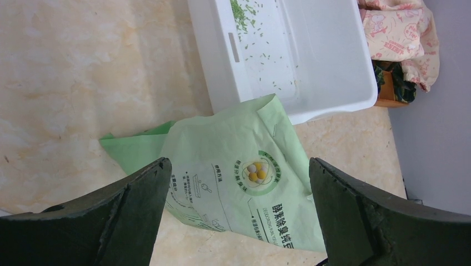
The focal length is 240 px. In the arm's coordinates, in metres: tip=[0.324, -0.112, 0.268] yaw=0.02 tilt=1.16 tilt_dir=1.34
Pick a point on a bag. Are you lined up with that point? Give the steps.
Bag: at (244, 183)
Spot straight below the gripper: (188, 172)
Offset right in the picture ≈ 0.048 m
Offset up in the picture ≈ -0.010 m
Picture right, in the arm's axes = (cos(yaw), sin(yaw)) = (cos(0.02), sin(0.02)) = (1.000, 0.020)
Picture up, in the arm's axes = (-sin(yaw), cos(yaw)) = (-0.020, 1.000)
Move = offset right × picture right + offset up × picture up = 0.048 × (1.000, 0.020) + (-0.010) × (-0.020, 1.000) = (0.048, -0.009) m
New position = tip + move = (0.324, -0.112) + (0.048, -0.009) = (0.372, -0.121) m
Length of the move = √(0.048² + (-0.009)²) = 0.049 m
Lined up (within 0.02 m)? 0.049 ≥ 0.02, so no
